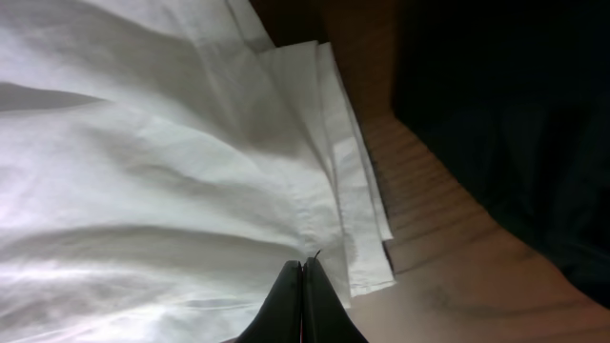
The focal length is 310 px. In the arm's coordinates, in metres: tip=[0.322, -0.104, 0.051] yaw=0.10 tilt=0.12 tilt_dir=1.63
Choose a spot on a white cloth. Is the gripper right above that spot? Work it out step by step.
White cloth: pixel (176, 171)
Where the gripper would land: (301, 204)
Gap right in the picture ≈ -0.061 m
Gap up in the picture ≈ 0.015 m
Picture right, in the arm's axes = (cos(yaw), sin(yaw)) = (cos(0.10), sin(0.10)) = (0.995, 0.100)
Picture up, in the arm's axes = (-sin(yaw), cos(yaw)) = (-0.100, 0.995)
Move = gap right × picture right + gap up × picture up = -0.061 × (0.995, 0.100) + 0.015 × (-0.100, 0.995) = (-0.062, 0.009) m
Goal = tip + move = (0.322, -0.104) + (-0.062, 0.009) = (0.260, -0.095) m
Length of the move = √((-0.062)² + 0.009²) = 0.063 m
Lined up (within 0.02 m)? 0.063 ≥ 0.02, so no
